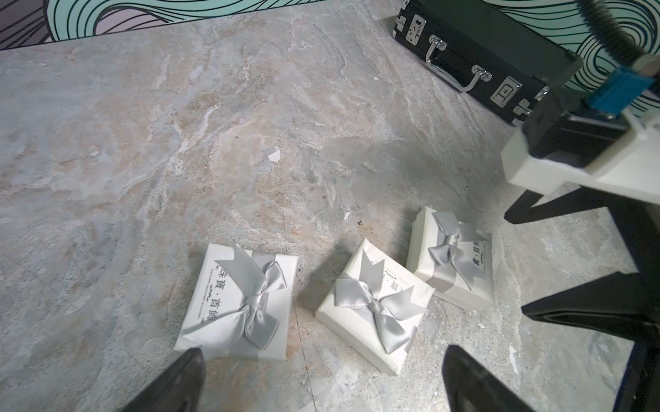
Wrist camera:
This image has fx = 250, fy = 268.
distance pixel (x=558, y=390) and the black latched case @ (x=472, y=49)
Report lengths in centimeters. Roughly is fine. 45 cm
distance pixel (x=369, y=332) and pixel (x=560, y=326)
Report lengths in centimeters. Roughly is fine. 23 cm
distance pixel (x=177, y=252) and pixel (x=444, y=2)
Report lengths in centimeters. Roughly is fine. 60 cm
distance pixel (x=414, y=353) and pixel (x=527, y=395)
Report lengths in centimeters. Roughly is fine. 11 cm
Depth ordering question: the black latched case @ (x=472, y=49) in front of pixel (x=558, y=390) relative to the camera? No
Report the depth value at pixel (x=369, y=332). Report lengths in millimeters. 184 mm
